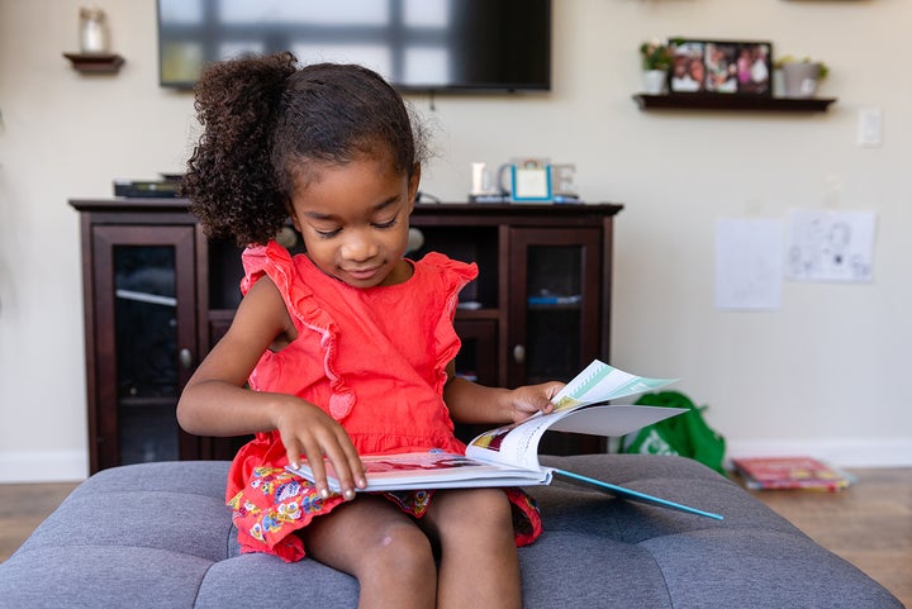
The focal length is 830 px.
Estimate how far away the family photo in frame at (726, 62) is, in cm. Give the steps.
Edge pixels: (669, 64), (772, 67)
Physical size: about 32.2 cm
Apparent size = sqrt((772 - 669)^2 + (67 - 64)^2) = 103 px
Distance = focal length * physical size / apparent size = 830 * 32.2 / 103 = 259.5 cm
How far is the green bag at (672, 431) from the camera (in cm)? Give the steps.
Edge pixels: (619, 439), (725, 461)
Physical size: about 32.1 cm
Apparent size = sqrt((725 - 619)^2 + (461 - 439)^2) = 108 px
Distance = focal length * physical size / apparent size = 830 * 32.1 / 108 = 246.7 cm
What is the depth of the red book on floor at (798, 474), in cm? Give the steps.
Edge pixels: (735, 472), (846, 474)
Physical size: about 33.4 cm
Apparent size = sqrt((846 - 735)^2 + (474 - 472)^2) = 111 px
Distance = focal length * physical size / apparent size = 830 * 33.4 / 111 = 249.7 cm
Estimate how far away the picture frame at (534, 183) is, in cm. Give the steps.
Edge pixels: (531, 159), (531, 202)
Physical size: about 11.9 cm
Apparent size = 202 - 159 = 43 px
Distance = focal length * physical size / apparent size = 830 * 11.9 / 43 = 229.7 cm
